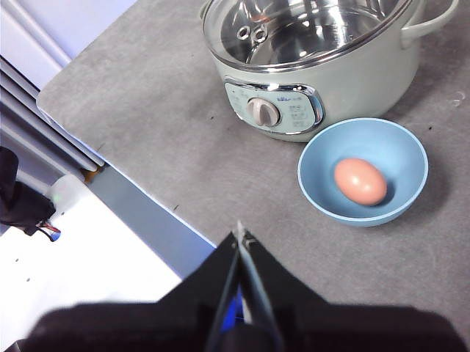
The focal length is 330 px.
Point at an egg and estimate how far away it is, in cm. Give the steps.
Pixel: (360, 181)
Edges: (340, 161), (380, 201)
Span in pixels = sqrt((380 - 340)^2 + (201 - 161)^2) = 57 px
Actual span: about 5.7 cm
Distance from the camera = focal length * actual span / span in pixels = 330 * 5.7 / 57 = 33.0 cm
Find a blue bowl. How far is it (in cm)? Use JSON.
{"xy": [377, 141], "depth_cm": 36.0}
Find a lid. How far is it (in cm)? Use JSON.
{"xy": [268, 36], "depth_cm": 45.6}
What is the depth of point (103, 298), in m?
0.412
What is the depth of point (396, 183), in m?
0.344
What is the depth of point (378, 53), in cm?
31.5
